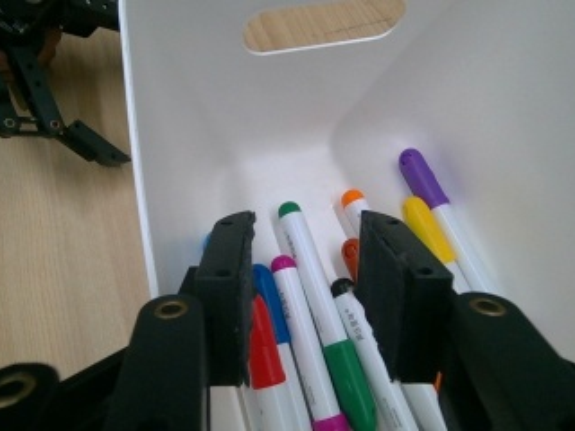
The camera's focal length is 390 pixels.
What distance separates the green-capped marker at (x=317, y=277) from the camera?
22.2 cm

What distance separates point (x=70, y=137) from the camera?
22.3 cm

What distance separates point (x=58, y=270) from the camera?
22.9 cm

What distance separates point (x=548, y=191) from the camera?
19.7 cm

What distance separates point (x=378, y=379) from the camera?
20.1 cm

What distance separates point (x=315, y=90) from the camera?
22.8 cm

